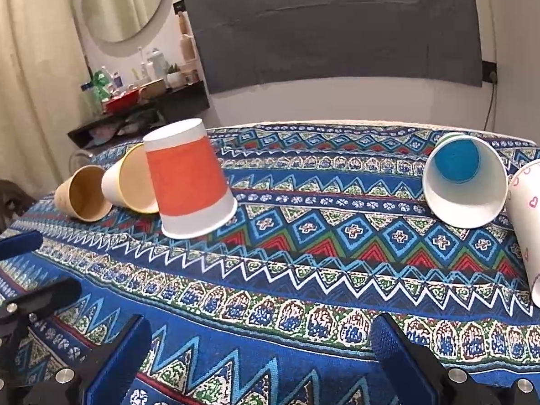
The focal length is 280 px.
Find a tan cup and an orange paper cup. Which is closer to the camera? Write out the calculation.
Tan cup: at (79, 198), depth ≈ 30.5 cm
Orange paper cup: at (195, 200), depth ≈ 22.7 cm
Depths: 22.7 < 30.5
Closer to the camera: orange paper cup
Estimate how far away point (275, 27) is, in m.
0.844
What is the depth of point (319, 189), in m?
0.268
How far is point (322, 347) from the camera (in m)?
0.140
